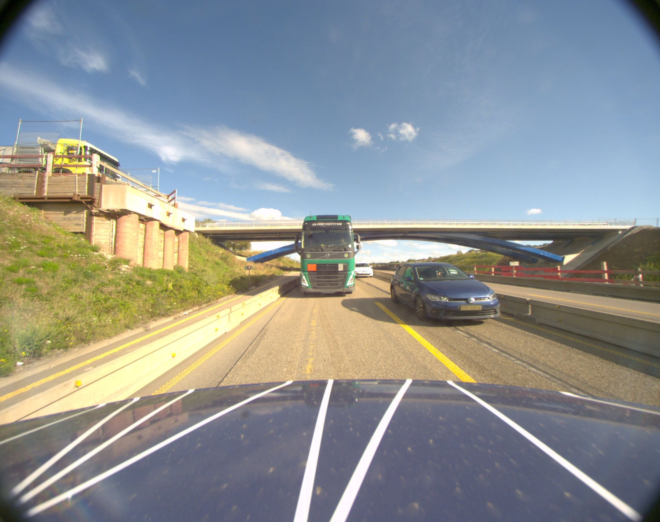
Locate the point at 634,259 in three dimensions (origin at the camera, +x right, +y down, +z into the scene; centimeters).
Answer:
(4451, -62, 3407)

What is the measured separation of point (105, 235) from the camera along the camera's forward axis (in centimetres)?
1180

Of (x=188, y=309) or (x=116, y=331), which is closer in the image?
(x=116, y=331)

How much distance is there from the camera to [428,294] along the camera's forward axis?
6.16 m

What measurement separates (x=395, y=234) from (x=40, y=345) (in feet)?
141

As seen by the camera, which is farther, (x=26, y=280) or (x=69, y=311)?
(x=26, y=280)

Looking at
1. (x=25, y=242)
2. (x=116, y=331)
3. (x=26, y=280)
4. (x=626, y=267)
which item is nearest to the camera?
(x=116, y=331)

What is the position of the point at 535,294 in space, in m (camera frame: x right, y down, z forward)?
(9.78, 1.45, 11.10)

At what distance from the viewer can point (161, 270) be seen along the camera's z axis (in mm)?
13850

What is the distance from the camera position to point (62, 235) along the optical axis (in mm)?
11274

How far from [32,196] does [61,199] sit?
1871 millimetres

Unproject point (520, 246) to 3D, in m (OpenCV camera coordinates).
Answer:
(34.97, -3.14, 42.87)

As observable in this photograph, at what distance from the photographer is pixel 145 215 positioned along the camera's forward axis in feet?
42.4

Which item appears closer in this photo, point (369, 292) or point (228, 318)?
point (228, 318)

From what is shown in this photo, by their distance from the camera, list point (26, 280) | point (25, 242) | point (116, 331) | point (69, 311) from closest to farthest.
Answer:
point (116, 331)
point (69, 311)
point (26, 280)
point (25, 242)

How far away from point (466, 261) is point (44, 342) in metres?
86.0

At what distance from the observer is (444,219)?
132ft

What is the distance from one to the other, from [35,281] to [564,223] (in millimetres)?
61320

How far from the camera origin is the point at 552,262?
44.9 m

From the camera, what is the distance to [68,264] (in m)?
9.36

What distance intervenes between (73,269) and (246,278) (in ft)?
27.3

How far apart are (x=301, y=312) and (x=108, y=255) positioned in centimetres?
1114

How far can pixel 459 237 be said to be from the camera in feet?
142
